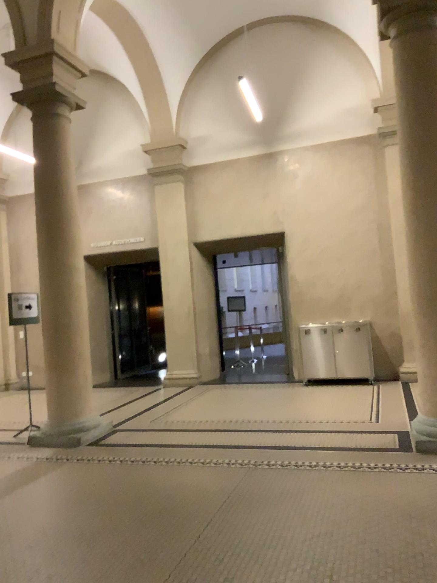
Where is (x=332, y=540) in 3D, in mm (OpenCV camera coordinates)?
(689, 1526, 2922)

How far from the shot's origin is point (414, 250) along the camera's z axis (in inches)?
187

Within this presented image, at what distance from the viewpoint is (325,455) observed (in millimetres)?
4434

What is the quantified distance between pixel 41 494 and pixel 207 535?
1.69m

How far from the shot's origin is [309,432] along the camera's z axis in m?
4.98

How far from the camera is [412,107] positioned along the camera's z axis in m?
4.63

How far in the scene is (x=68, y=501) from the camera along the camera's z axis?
385 centimetres

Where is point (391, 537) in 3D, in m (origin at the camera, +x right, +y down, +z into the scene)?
(1.04, 1.51, 2.92)

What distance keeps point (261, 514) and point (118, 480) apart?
1482 millimetres

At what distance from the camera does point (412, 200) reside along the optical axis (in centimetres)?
467

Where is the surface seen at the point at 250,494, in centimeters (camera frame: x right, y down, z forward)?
(25, 158, 368)

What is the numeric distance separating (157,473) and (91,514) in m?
0.86

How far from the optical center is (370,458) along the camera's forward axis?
4305 millimetres

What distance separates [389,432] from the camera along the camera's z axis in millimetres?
4793

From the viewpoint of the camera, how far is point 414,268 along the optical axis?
189 inches
